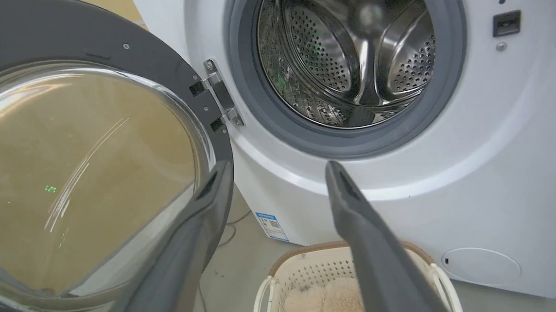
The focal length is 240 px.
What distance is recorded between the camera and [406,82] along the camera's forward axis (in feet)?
2.111

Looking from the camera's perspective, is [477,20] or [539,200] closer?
[477,20]

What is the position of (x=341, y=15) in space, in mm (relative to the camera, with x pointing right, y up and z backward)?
(165, 364, -617)

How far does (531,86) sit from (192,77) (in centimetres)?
44.4

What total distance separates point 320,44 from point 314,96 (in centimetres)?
14.6

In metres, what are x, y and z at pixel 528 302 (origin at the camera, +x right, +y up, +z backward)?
(0.449, -0.263, -0.404)

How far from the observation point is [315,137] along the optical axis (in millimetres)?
457

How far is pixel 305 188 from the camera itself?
50.0 centimetres

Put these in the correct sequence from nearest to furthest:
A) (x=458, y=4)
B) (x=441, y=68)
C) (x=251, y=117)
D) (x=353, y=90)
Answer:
(x=458, y=4) < (x=441, y=68) < (x=251, y=117) < (x=353, y=90)

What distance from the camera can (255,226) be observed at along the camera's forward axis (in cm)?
84.0

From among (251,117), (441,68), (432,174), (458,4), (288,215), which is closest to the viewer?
(458,4)

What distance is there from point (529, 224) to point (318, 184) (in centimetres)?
32.0

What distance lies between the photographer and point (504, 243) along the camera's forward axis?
1.161ft

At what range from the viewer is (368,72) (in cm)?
67.4

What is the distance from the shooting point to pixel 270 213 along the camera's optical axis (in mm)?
626

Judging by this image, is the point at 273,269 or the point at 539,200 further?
the point at 273,269

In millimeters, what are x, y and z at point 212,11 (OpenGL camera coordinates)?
(-105, 231, -375)

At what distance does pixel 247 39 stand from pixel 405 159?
320 mm

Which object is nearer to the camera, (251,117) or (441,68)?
(441,68)

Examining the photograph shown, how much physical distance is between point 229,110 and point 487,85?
39.2 cm

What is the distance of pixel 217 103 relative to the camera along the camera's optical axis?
46.0 centimetres

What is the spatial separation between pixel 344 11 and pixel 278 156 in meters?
0.424

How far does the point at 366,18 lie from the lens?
603 mm
